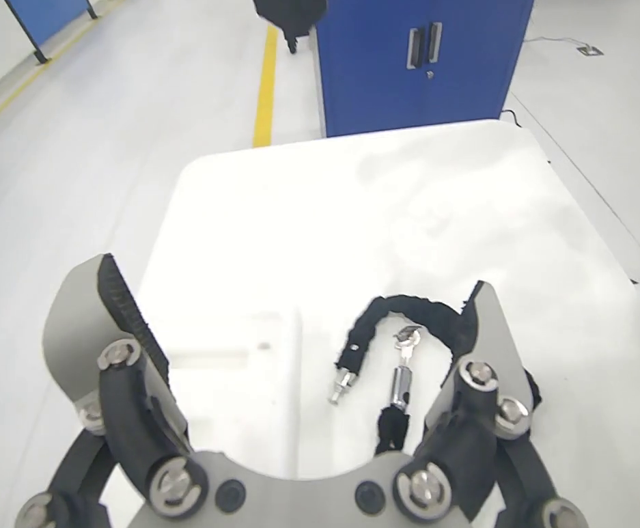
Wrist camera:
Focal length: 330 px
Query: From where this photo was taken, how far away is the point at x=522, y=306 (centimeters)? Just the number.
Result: 35.9
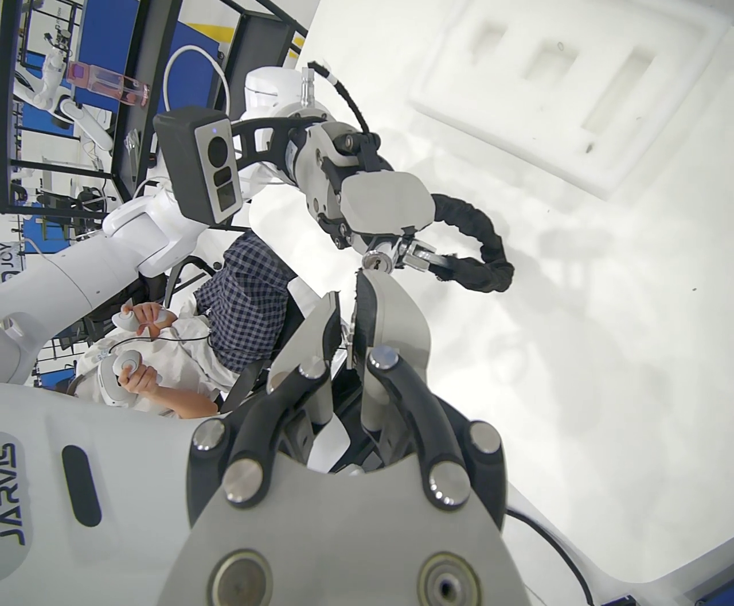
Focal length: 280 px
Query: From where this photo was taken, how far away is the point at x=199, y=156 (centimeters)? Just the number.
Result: 17.6
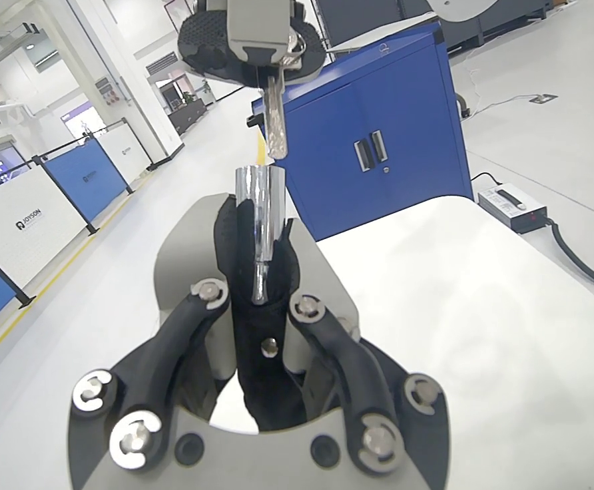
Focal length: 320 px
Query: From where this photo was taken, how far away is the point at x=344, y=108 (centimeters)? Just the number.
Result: 100.7
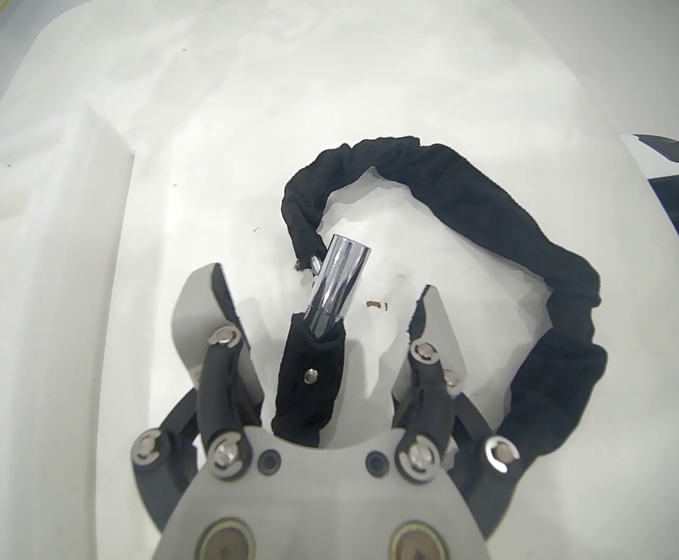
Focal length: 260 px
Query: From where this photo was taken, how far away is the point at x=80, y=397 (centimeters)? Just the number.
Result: 13.5
